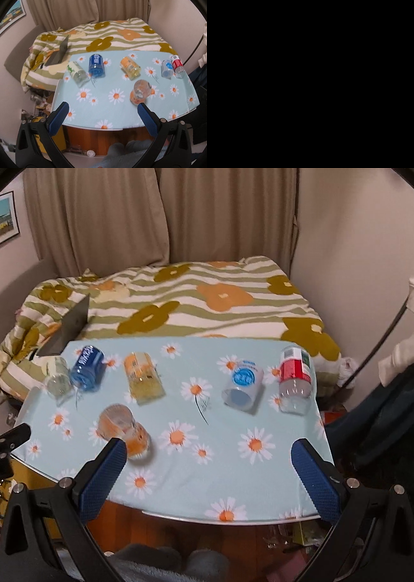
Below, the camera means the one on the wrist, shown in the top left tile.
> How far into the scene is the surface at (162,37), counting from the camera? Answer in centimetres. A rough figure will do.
About 84 centimetres from the camera.
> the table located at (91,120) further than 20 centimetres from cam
yes
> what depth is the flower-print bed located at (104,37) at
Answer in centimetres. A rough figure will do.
The camera is 82 centimetres from the flower-print bed located at (104,37).
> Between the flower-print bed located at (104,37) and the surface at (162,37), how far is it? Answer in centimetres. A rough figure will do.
It's about 92 centimetres.
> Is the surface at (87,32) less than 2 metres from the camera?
yes
